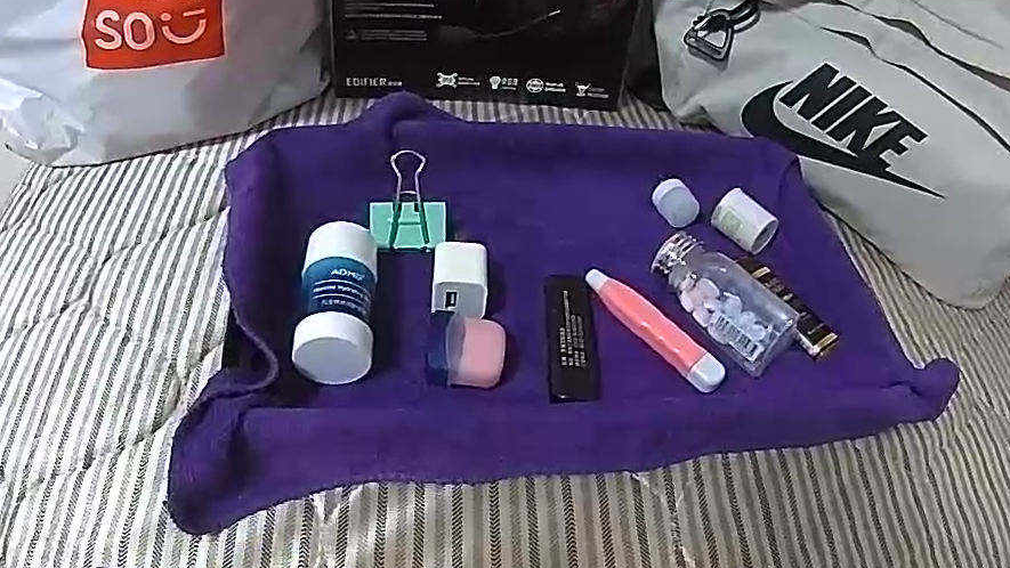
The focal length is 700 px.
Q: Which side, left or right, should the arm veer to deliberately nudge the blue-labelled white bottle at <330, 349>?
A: left
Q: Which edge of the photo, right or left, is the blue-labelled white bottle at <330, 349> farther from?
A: right
